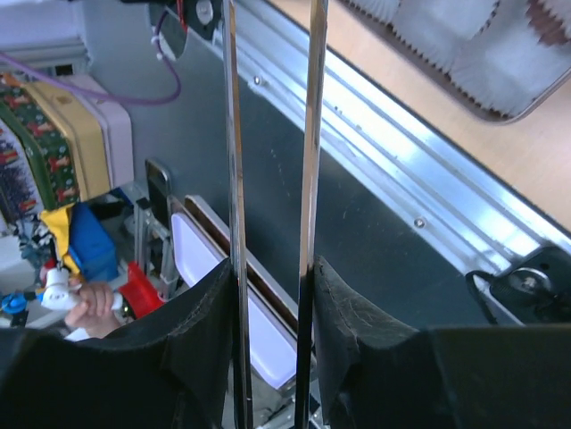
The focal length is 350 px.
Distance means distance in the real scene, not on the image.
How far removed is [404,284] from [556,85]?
24.6 cm

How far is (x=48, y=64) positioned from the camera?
26.56 inches

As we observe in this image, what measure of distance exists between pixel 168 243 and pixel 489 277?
0.622 metres

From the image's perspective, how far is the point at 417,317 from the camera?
0.389 m

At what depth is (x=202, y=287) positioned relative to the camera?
0.105m

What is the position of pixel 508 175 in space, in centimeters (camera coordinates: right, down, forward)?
(17.1, -3.2, 27.0)

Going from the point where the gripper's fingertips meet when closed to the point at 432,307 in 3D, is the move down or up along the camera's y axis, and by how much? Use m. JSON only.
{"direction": "down", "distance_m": 0.077}

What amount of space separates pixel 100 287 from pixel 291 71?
2.071ft

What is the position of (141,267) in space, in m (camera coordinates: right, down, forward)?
(-0.403, 0.139, 0.972)

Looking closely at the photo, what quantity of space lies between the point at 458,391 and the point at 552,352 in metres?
0.010

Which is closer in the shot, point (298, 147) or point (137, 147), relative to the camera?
point (298, 147)

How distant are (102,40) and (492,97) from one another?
662mm

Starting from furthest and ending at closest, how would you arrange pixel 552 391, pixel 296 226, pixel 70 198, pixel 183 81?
pixel 70 198, pixel 183 81, pixel 296 226, pixel 552 391

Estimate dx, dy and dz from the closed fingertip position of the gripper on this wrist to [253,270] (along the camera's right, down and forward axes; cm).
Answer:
(-4.2, 5.6, 35.1)

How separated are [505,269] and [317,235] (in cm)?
21.2

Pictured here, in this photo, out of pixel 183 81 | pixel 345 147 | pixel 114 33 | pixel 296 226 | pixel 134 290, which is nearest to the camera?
pixel 345 147

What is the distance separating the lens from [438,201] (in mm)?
319

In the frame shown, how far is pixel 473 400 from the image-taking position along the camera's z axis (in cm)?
2.9

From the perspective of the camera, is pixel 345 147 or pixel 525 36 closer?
pixel 525 36

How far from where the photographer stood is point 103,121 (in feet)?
2.123

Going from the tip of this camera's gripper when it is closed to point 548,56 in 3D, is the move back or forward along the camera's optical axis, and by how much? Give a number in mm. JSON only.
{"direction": "forward", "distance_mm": 65}

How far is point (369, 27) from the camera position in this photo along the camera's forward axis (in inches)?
10.05

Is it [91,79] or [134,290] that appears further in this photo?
[134,290]

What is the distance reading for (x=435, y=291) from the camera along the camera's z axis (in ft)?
1.180

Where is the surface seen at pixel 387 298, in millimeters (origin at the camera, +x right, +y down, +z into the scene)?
(117, 95, 409)

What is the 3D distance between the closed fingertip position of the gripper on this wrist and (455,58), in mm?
198

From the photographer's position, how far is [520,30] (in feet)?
0.711
